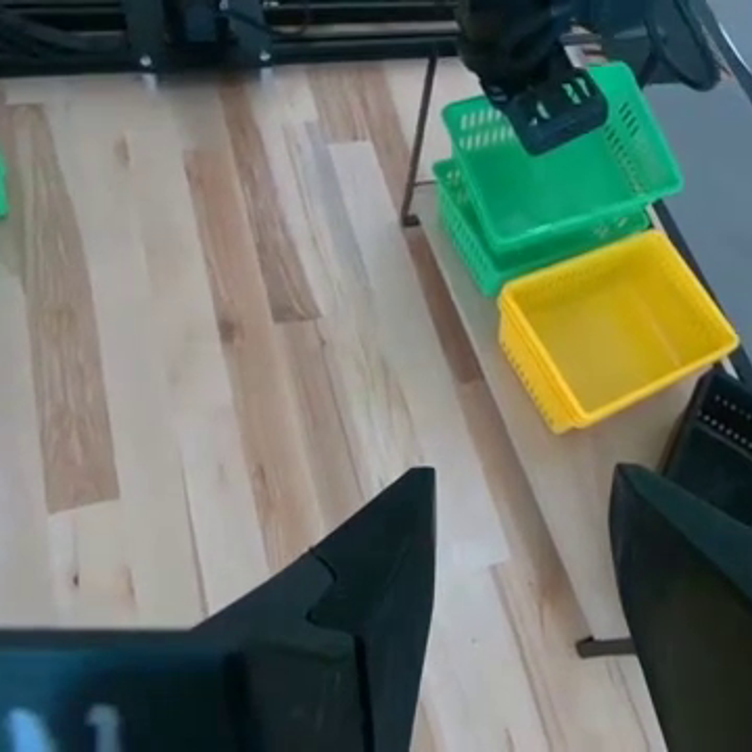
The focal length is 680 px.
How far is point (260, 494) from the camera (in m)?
0.496
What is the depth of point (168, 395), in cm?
51.1
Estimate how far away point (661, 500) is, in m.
0.090
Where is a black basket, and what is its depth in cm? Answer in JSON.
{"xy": [750, 458], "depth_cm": 53.4}
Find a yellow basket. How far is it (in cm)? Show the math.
Position in the image: (615, 326)
Endpoints: (516, 371), (697, 280)
Size in pixels = √((697 - 516)² + (371 - 280)²) = 203 px
Actual size ≈ 16.1 cm
Distance from the camera = focal length × actual size / size in pixels = 680 × 16.1 / 203 = 53.9 cm
